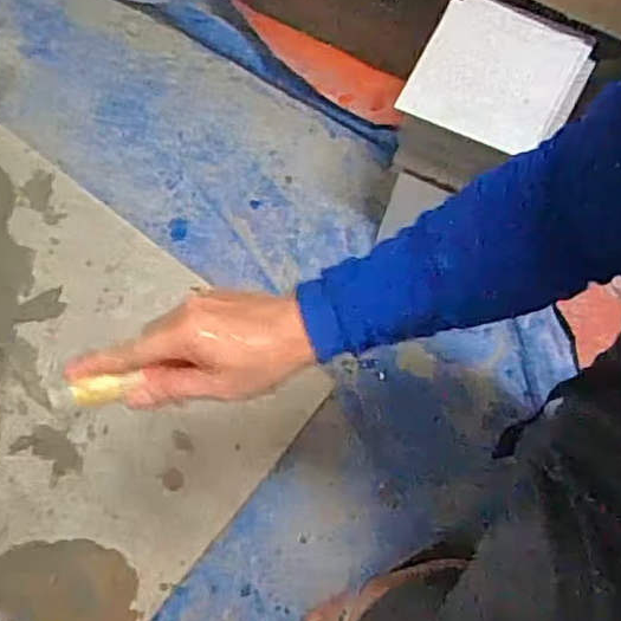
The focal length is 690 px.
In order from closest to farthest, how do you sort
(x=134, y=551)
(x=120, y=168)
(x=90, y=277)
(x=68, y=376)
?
(x=68, y=376) < (x=134, y=551) < (x=90, y=277) < (x=120, y=168)

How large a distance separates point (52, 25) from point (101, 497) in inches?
29.91

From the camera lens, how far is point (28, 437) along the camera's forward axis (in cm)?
85.3

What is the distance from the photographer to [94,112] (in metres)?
1.043

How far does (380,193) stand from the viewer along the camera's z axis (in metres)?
0.988

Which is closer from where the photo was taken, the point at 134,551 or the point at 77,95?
the point at 134,551

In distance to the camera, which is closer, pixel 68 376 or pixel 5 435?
pixel 68 376

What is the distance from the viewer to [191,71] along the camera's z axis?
1057 millimetres

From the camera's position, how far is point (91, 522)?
82.3 cm

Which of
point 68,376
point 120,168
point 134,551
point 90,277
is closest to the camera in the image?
point 68,376

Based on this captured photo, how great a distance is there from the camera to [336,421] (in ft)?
2.873

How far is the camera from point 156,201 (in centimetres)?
98.9

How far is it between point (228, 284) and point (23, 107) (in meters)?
0.450

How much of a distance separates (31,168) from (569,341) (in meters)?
0.780

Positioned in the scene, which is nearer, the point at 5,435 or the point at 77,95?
the point at 5,435

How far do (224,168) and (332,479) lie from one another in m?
0.469

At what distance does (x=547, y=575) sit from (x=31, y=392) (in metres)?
0.660

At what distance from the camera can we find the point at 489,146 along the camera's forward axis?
71.9cm

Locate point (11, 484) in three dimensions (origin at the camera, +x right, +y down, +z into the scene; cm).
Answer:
(-36.3, 21.1, 83.3)

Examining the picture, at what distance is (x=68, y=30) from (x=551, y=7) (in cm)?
75.4

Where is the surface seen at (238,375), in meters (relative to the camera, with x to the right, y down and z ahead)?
(-0.049, 0.044, 0.471)

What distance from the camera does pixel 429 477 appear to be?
86.6 cm

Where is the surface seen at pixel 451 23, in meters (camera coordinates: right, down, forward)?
(0.155, -0.316, 0.748)
